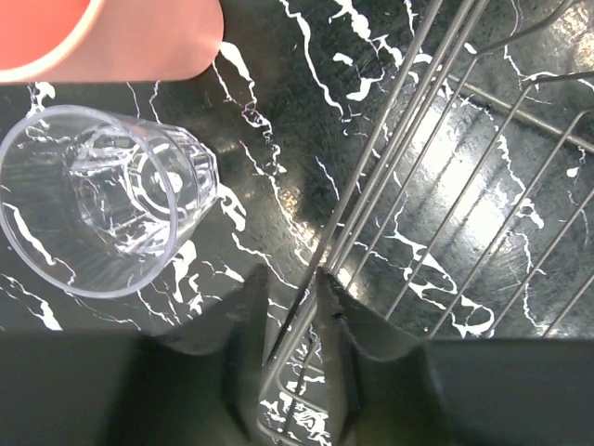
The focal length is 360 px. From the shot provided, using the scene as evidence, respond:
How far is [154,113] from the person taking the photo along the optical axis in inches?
8.97

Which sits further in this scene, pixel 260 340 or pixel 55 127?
pixel 55 127

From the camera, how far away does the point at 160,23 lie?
0.130m

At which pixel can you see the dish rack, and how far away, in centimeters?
(445, 214), 22.5 centimeters

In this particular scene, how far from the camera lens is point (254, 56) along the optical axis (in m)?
0.212

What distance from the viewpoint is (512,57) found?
7.78 inches

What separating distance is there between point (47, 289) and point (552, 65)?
366mm

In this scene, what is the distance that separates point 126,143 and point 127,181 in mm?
30

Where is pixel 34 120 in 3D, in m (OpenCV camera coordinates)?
(-0.104, -0.042, 0.141)

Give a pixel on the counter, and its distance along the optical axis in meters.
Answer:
[278, 120], 0.221 meters

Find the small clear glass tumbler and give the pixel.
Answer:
(92,200)

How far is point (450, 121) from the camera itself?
0.210 metres

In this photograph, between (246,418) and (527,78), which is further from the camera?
(527,78)

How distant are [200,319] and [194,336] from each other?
14 mm

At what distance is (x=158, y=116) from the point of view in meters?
0.228

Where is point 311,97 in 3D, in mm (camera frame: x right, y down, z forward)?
(8, -77, 215)

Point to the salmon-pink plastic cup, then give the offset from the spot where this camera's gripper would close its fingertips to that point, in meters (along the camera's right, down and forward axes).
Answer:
[111, 33], offset (-0.054, -0.077, -0.042)

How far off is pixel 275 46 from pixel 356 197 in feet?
0.333

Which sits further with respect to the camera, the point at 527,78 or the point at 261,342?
the point at 527,78

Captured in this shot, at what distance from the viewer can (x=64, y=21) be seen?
15.2 cm

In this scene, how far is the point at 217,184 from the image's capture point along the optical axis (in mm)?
236
